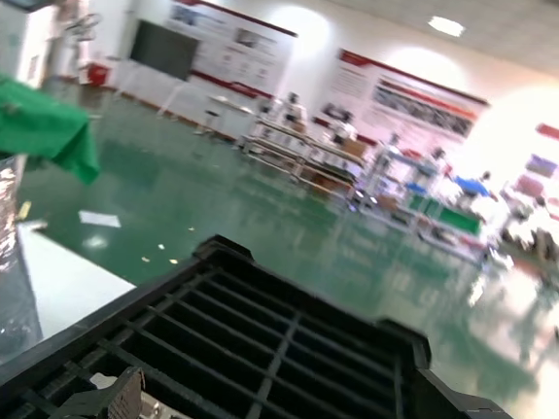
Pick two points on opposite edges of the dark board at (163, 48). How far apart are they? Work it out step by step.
Real size ≈ 72.5 cm
Edges: (156, 69), (170, 30)
Size in pixels = √((170 − 156)² + (69 − 30)²) = 41 px
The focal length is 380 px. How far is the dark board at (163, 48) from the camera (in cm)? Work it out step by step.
Distance from the camera = focal length × real size ÷ size in pixels = 380 × 72.5 ÷ 41 = 672.0 cm
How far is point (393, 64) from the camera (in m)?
6.151
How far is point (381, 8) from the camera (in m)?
5.988
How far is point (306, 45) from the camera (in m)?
6.482
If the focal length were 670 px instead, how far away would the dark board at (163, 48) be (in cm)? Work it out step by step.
Distance from the camera = focal length × real size ÷ size in pixels = 670 × 72.5 ÷ 41 = 1184.8 cm
